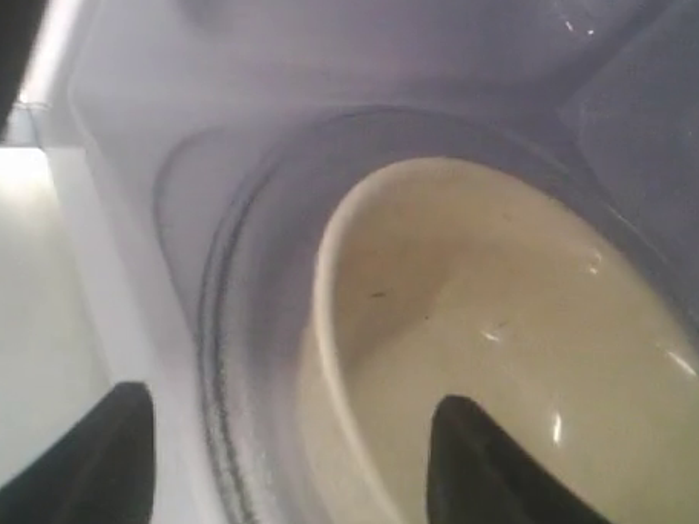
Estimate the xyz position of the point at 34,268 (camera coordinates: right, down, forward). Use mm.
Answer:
(-108, 2, 254)

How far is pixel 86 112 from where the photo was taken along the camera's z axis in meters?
0.243

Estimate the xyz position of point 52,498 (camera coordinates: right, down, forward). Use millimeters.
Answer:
(-32, 25, 80)

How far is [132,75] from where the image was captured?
0.249 metres

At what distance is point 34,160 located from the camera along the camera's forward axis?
276mm

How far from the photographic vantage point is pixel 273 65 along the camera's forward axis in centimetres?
28.3

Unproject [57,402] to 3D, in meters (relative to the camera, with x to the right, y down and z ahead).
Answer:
(-0.091, 0.044, 0.232)

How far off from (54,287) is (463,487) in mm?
192

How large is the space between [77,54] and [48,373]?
0.335 ft

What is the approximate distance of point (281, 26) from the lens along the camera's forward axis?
27.0cm

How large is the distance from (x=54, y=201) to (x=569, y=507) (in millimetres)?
232

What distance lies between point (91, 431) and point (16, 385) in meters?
0.152

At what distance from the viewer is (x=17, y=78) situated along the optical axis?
23.6 centimetres

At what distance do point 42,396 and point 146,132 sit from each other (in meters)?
0.091

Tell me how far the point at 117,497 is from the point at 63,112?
0.183m

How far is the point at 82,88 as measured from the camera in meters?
0.245

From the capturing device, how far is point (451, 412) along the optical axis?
0.365 ft

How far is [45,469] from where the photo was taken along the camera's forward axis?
0.087 m
